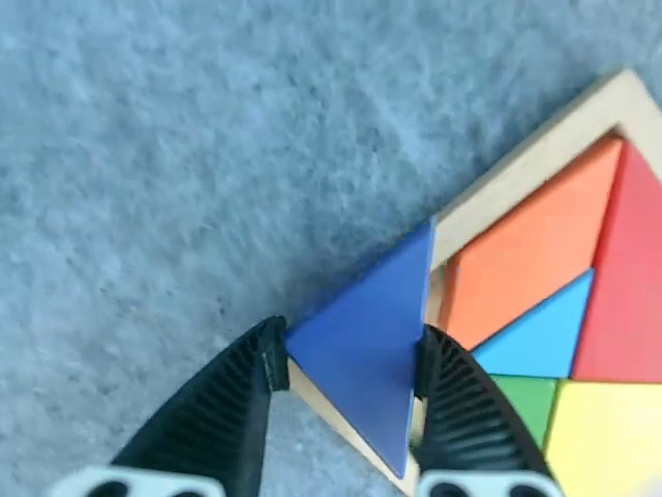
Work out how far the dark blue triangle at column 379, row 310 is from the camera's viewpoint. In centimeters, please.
11.3 centimeters
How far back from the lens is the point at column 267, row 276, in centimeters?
13.3 centimeters
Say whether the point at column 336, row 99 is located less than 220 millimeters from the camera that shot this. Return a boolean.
true
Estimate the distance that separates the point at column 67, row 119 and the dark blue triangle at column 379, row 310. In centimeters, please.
9.3 centimeters
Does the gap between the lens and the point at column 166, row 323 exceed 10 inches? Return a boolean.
false
